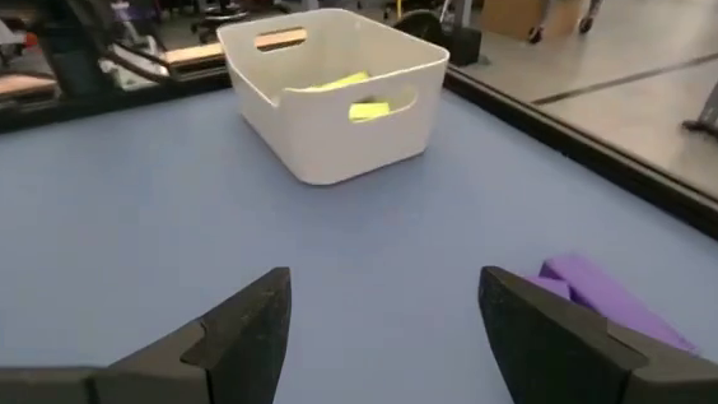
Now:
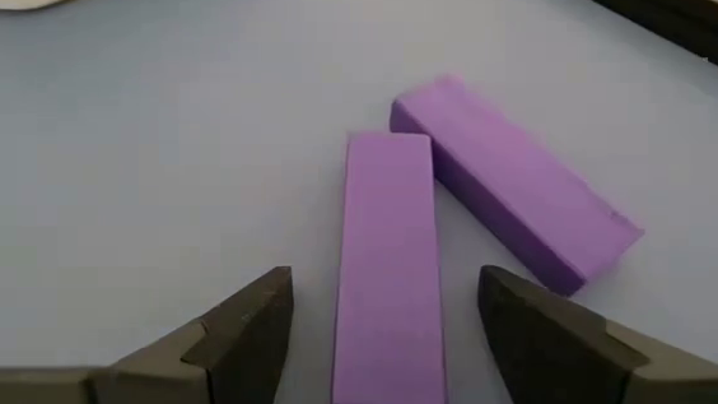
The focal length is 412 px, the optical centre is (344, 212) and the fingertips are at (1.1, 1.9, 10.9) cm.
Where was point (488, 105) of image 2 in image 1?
[601, 270]
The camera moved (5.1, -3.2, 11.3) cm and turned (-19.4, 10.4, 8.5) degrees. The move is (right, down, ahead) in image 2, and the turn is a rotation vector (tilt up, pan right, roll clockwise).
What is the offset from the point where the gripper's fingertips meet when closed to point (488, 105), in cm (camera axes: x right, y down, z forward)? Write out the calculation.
Match in image 1: (601, 270)
Lens distortion: small, but the shift is too small to rely on once the turn is undone
Depth by eye ≈ 11.9 cm
Right of the camera = (x − centre x) × depth ÷ focal length = (488 − 344) × 11.9 ÷ 412 = 4.2 cm
Down from the camera = (y − centre y) × depth ÷ focal length = (105 − 212) × 11.9 ÷ 412 = -3.1 cm
Offset = (right, down, depth) − fingertips = (4.2, -3.1, 11.9) − (1.1, 1.9, 10.9) = (3.1, -5.0, 1.0) cm
Between the fingers? no
